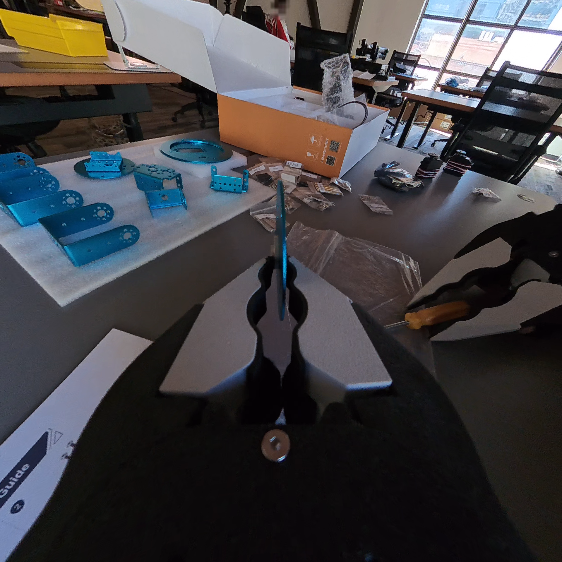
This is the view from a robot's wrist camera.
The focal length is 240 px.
estimated depth of the thin blue metal disc near (281,243) = 0.111 metres
estimated depth of the open orange box near (282,133) = 0.452 metres
estimated depth of the screwdriver near (438,313) = 0.227 metres
estimated depth of the white foam sheet near (146,249) = 0.256 metres
estimated depth of pixel (154,235) = 0.273 metres
estimated depth of pixel (470,188) = 0.529 metres
more distant of pixel (5,231) / pixel (354,23) = pixel (354,23)
